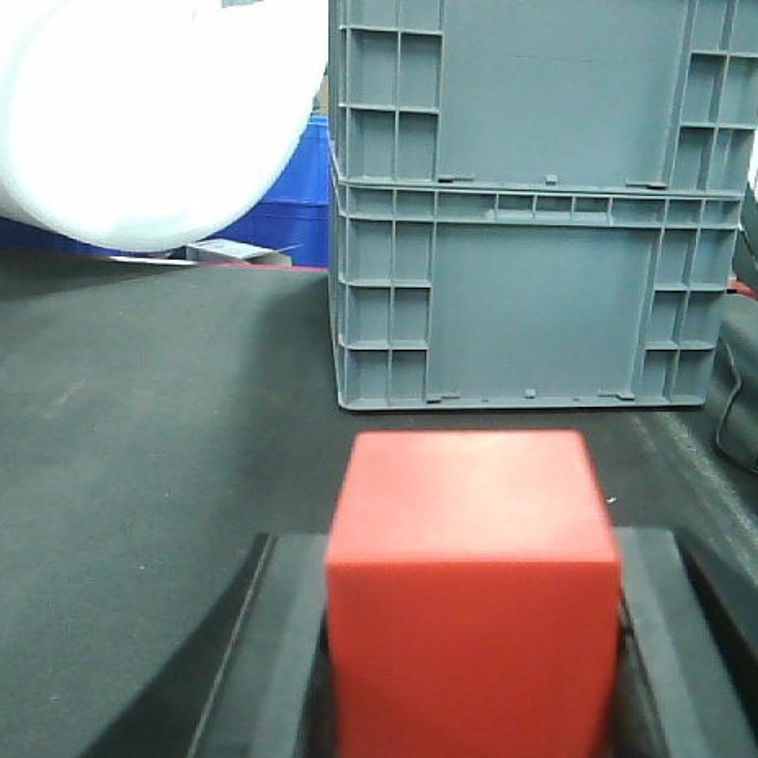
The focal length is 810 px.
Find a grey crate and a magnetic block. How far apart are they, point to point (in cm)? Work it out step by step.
Grey crate: at (510, 213), depth ≈ 80.0 cm
Magnetic block: at (471, 557), depth ≈ 8.3 cm
Difference across the image ≈ 17.5 cm
Depth difference = 80.0 − 8.3 = 71.7 cm
Total distance = √(difference across the image² + depth difference²) = √(17.5² + 71.7²) = 73.8 cm
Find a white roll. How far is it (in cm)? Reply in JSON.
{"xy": [105, 113], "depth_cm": 114.4}
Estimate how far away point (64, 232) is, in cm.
115.8
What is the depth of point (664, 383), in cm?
88.9
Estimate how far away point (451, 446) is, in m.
0.10
